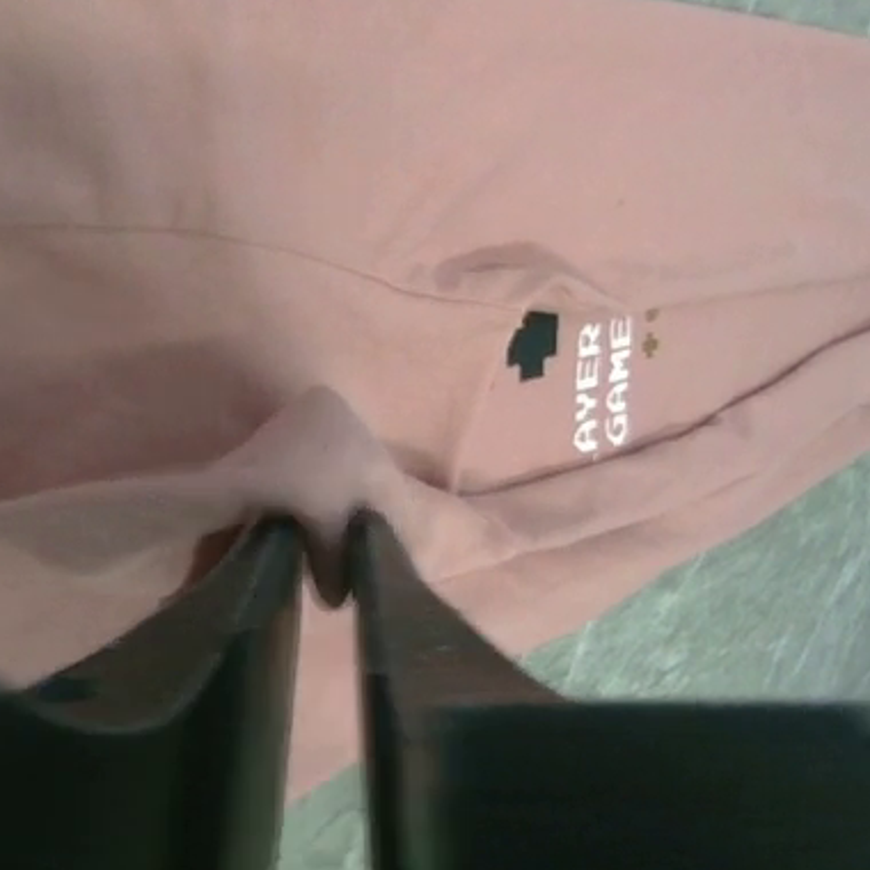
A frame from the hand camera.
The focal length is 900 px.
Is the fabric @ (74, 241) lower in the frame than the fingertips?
No

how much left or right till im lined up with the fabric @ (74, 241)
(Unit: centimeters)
Left: 6.1 centimeters

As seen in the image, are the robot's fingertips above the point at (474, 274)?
No

